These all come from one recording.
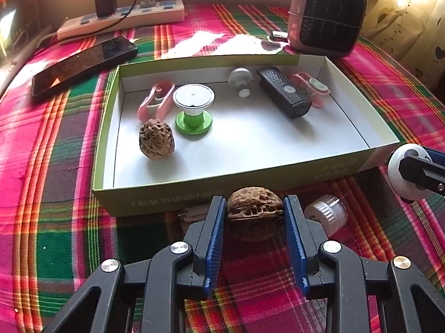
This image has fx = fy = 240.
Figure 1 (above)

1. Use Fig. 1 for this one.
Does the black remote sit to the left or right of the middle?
right
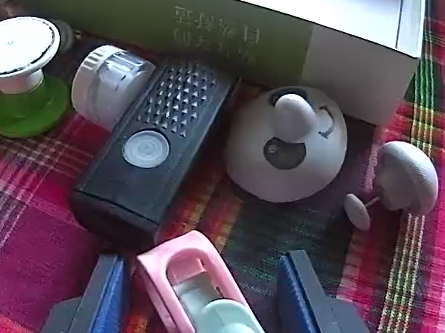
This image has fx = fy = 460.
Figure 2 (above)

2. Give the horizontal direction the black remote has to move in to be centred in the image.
right
